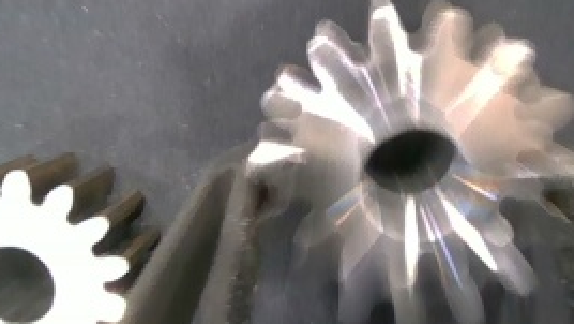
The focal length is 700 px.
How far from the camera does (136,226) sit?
0.15m

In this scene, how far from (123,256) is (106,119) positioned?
31 mm

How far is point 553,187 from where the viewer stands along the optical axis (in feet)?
0.33

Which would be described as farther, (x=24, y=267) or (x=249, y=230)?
(x=24, y=267)

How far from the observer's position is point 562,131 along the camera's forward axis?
14.0cm

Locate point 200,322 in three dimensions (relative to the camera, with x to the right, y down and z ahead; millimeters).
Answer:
(-11, 20, 87)

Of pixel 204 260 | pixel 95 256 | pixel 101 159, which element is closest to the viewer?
pixel 204 260

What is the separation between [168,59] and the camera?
144 millimetres

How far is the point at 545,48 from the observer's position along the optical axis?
13.9cm

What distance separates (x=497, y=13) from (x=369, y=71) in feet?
0.16

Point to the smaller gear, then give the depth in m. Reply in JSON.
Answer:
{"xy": [13, 280], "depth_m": 0.133}

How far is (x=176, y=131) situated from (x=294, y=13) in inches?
1.34

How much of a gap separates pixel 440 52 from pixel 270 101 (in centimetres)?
2.7

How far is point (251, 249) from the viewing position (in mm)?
103

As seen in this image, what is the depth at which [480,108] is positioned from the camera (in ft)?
0.33

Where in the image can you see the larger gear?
[410, 168]

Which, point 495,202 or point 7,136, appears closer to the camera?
point 495,202

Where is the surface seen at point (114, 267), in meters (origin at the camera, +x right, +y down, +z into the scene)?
(-0.031, 0.019, 0.127)

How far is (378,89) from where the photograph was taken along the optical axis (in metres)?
0.10
